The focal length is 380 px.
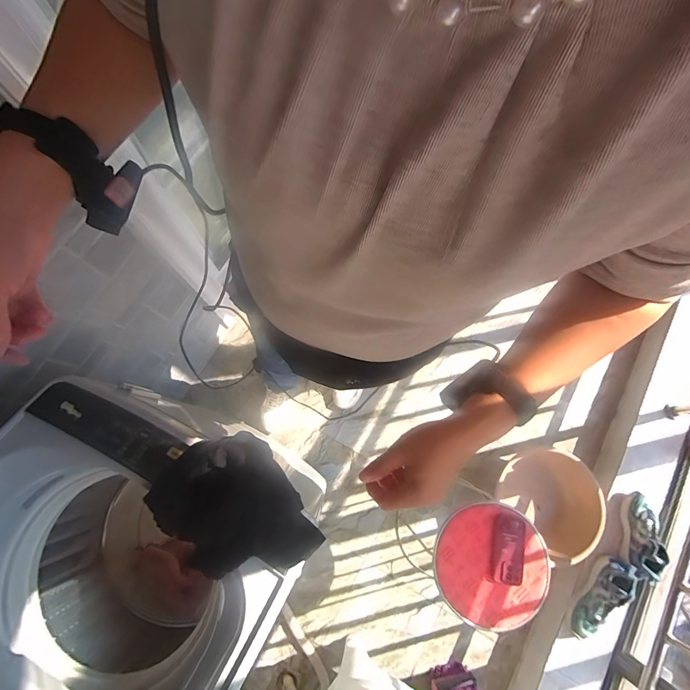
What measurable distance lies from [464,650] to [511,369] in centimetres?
125.0

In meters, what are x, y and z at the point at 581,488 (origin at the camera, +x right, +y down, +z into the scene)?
(0.806, 0.488, 1.291)

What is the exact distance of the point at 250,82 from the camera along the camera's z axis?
0.189 metres

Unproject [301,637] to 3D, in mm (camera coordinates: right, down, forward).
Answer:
(-135, 908, 1175)

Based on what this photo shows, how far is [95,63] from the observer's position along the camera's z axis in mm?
331

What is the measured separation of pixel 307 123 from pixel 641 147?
5.99 inches

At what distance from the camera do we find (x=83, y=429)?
58.2 cm

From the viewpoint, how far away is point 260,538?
519 mm

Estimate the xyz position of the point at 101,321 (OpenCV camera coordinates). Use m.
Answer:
(-0.524, -0.050, 0.813)

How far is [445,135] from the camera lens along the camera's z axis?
179mm

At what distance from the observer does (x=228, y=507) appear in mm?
509

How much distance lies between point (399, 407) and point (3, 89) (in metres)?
1.252

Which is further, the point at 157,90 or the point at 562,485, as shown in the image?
the point at 562,485

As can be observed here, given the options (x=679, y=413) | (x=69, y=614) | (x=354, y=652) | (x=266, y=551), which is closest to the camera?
(x=266, y=551)

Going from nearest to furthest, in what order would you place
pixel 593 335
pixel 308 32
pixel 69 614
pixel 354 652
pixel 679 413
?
pixel 308 32
pixel 593 335
pixel 69 614
pixel 354 652
pixel 679 413

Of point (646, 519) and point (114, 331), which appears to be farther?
point (646, 519)

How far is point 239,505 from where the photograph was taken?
0.514 meters

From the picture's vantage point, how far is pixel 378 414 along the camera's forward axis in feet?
4.605

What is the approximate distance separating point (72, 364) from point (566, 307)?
35.33 inches

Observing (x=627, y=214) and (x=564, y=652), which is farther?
(x=564, y=652)

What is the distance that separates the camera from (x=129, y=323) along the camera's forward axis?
2.959 ft

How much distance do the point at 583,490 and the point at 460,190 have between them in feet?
4.710

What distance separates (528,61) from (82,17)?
0.372 m
